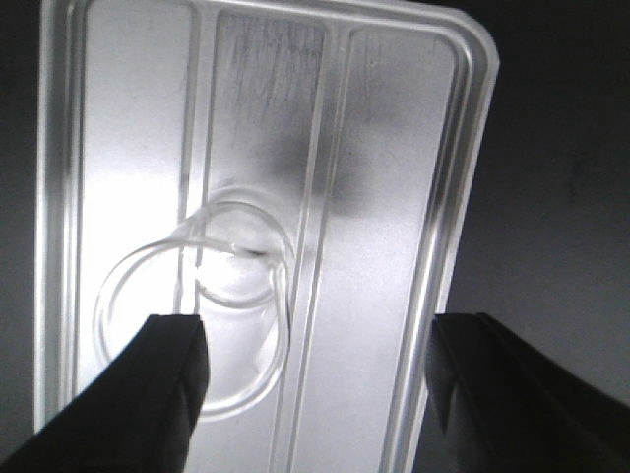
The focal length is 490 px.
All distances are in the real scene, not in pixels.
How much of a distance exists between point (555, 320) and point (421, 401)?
2.42 inches

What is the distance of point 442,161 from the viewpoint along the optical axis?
0.18 metres

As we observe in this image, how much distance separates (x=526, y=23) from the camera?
0.17m

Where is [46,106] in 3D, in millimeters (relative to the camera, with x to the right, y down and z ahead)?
(-95, -40, 175)

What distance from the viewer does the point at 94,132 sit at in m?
0.18

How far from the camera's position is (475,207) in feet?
0.60

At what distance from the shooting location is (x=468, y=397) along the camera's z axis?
83mm

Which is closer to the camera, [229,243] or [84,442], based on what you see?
[84,442]

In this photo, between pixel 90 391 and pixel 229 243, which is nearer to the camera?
pixel 90 391

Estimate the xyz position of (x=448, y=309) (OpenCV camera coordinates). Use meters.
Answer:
(0.053, 0.035, 0.193)

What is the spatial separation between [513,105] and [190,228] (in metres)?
0.13

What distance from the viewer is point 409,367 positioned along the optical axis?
19.6cm

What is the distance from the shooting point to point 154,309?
19.2 centimetres

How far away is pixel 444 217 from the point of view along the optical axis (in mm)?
183

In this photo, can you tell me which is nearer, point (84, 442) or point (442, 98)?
point (84, 442)

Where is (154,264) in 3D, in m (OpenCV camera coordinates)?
(-0.062, 0.017, 0.188)

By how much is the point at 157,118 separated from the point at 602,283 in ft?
0.58

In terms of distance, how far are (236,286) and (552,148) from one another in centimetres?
12.8

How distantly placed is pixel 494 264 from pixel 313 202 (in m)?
0.07

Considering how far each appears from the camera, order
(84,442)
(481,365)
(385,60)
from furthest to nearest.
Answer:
(385,60)
(481,365)
(84,442)

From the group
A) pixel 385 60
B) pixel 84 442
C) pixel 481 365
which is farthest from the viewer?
pixel 385 60

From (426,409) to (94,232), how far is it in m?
0.15

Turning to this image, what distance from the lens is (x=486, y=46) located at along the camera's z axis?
0.17 meters
